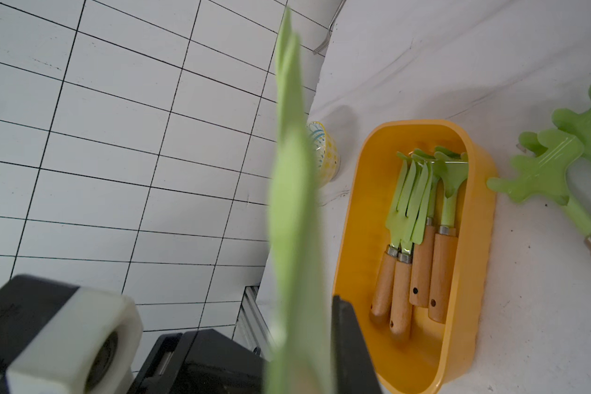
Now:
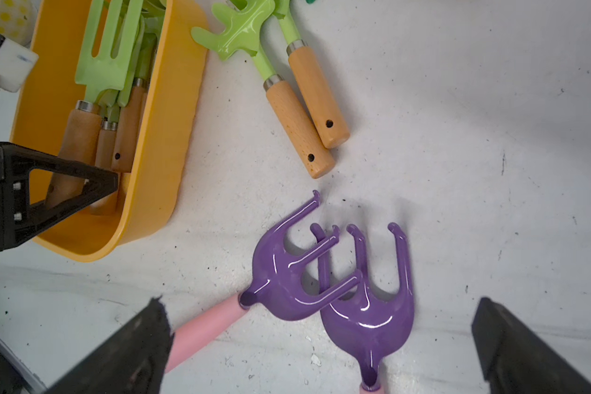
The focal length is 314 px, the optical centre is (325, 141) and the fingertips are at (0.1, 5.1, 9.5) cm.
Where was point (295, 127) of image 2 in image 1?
out of view
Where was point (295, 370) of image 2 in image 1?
out of view
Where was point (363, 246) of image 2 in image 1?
out of view
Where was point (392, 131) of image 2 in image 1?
out of view
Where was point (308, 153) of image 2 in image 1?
out of view
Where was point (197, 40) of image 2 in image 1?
[491, 189]
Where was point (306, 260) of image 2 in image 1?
out of view
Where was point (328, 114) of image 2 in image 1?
out of view
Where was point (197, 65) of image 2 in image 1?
[488, 208]
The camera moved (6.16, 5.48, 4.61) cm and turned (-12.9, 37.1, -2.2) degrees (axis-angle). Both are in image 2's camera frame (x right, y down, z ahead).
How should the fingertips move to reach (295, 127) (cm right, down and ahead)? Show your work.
In image 1: out of view, so can't triangulate
Depth by eye ≈ 25.2 cm
Right of the camera = (x - centre x) × depth / focal length = (295 - 325) × 25.2 / 314 = -2.4 cm
Down from the camera = (y - centre y) × depth / focal length = (127 - 141) × 25.2 / 314 = -1.1 cm
Offset = (right, down, depth) - fingertips = (-2.4, -1.1, 25.2) - (0.1, 5.1, 9.5) = (-2.5, -6.2, 15.7) cm
Between the fingers? no
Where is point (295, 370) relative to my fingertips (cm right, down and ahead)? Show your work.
In image 1: out of view, so can't triangulate
Depth by eye ≈ 25.4 cm
Right of the camera ≈ -2.3 cm
Down from the camera ≈ 17.3 cm
Offset = (right, down, depth) - fingertips = (-2.3, 17.3, 25.4) - (0.1, 5.1, 9.5) = (-2.4, 12.2, 15.9) cm
Between the fingers? no
